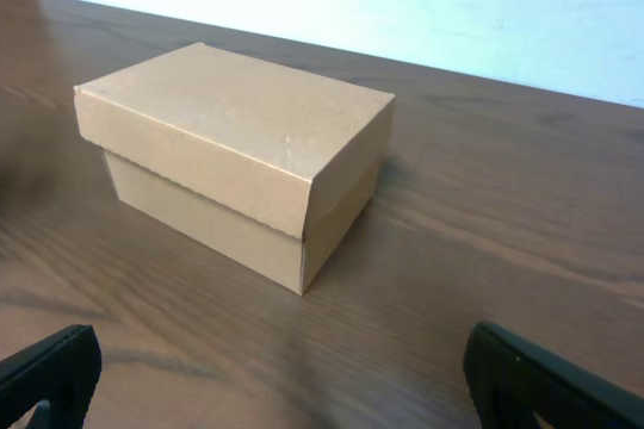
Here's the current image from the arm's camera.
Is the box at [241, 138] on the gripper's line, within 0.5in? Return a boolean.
false
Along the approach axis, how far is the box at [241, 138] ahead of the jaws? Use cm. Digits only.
15
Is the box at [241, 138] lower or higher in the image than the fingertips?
higher
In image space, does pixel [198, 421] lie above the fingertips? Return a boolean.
false
